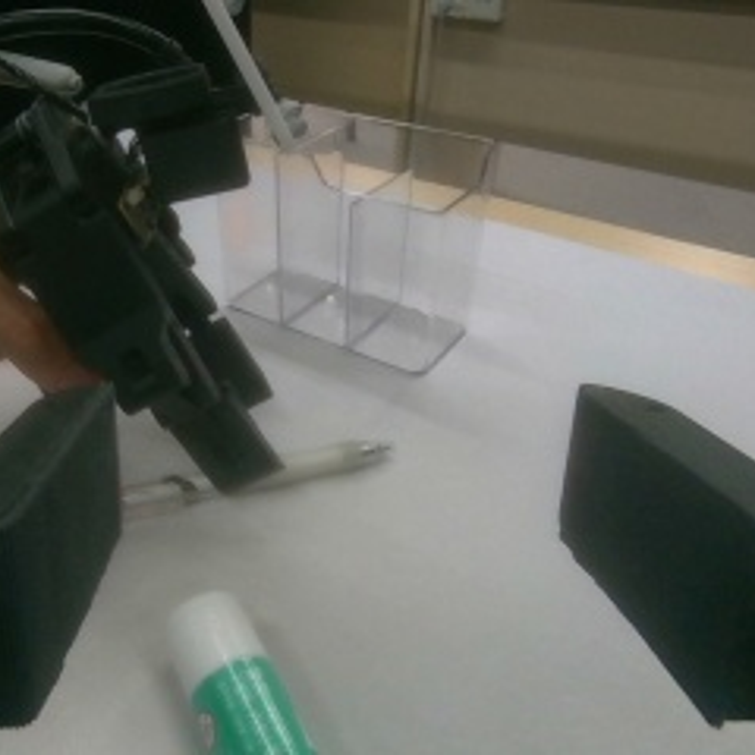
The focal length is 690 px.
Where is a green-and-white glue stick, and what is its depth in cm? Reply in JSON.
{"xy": [243, 696], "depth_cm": 18.0}
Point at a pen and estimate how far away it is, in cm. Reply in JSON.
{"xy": [322, 464], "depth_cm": 28.1}
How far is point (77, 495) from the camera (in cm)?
8.1
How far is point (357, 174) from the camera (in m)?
0.365
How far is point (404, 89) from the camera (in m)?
1.814
